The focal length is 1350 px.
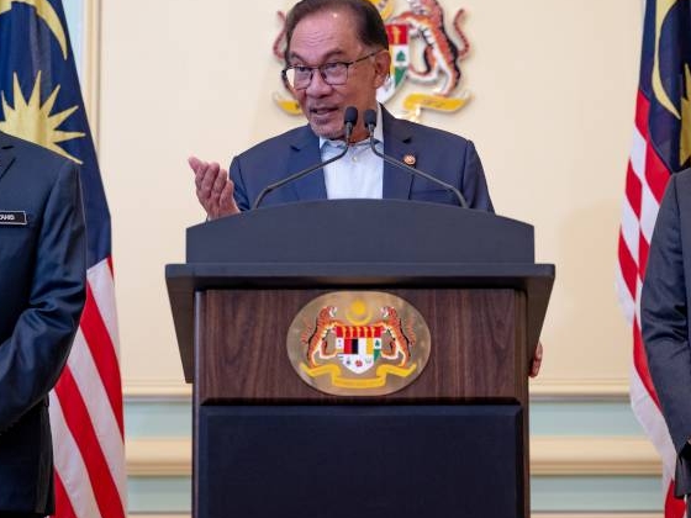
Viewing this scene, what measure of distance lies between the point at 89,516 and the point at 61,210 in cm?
119

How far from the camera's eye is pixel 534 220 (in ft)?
13.5

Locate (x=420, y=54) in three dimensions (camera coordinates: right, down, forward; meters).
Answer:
(0.23, -0.63, 4.16)

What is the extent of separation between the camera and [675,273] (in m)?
2.90

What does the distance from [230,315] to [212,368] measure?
7 centimetres

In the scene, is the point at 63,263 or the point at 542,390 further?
the point at 542,390

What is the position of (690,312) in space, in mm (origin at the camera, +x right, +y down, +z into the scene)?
(726, 113, 2837)

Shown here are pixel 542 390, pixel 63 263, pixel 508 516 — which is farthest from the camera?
pixel 542 390

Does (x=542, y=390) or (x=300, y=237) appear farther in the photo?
(x=542, y=390)

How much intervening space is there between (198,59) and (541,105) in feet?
3.50

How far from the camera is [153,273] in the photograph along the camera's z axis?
412cm

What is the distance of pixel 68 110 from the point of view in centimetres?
373

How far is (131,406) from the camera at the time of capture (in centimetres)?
406

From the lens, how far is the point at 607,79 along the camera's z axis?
416 cm

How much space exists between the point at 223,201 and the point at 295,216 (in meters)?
0.46

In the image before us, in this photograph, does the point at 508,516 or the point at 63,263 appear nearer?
the point at 508,516

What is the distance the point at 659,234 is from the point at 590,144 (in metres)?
1.23

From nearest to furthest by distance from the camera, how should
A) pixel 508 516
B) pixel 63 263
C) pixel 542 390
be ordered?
pixel 508 516 → pixel 63 263 → pixel 542 390

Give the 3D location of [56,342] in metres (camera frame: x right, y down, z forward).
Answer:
(-0.54, 0.15, 2.51)

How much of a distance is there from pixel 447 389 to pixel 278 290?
10.2 inches

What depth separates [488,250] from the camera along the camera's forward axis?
184cm

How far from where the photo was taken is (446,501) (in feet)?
5.83

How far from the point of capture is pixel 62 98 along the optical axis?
372cm
